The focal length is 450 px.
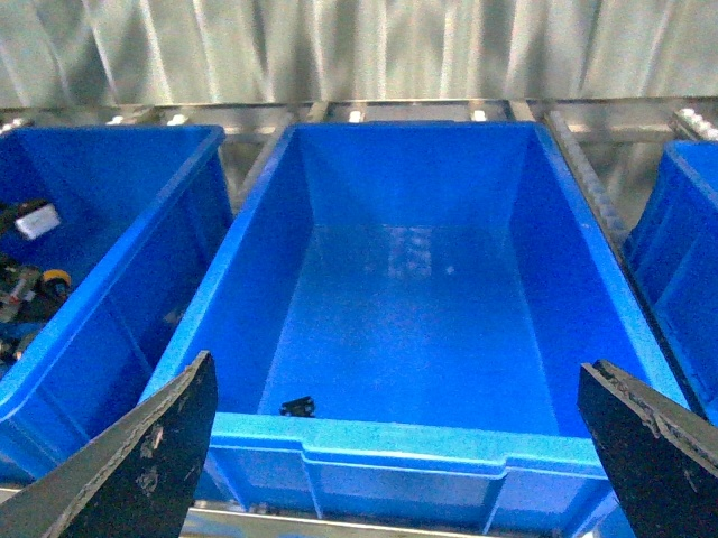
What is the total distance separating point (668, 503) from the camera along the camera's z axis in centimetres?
7.6

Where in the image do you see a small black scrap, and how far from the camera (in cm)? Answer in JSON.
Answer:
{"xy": [298, 407], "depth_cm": 47.8}

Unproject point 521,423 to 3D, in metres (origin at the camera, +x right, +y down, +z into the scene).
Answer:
(0.167, 0.154, 0.459)

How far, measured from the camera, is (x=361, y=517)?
1.223 ft

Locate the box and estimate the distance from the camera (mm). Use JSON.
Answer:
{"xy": [393, 438], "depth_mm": 267}

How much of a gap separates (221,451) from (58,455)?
0.478 feet

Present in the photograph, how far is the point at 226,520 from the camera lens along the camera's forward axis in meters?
0.380

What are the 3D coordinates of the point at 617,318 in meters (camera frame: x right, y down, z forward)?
(0.200, 0.034, 0.343)

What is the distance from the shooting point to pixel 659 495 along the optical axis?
0.077 meters

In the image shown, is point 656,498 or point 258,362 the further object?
point 258,362

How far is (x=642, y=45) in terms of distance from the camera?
0.995 meters

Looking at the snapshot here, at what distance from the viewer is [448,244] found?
720 mm

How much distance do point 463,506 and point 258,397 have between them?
9.69 inches

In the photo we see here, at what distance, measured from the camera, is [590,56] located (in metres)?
1.012

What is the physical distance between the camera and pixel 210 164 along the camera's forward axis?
601 mm

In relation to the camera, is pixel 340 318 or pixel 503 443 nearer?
pixel 503 443

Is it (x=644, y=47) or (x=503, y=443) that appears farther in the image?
(x=644, y=47)

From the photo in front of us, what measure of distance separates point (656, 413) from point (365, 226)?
705mm

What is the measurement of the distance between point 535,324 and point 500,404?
0.132 metres
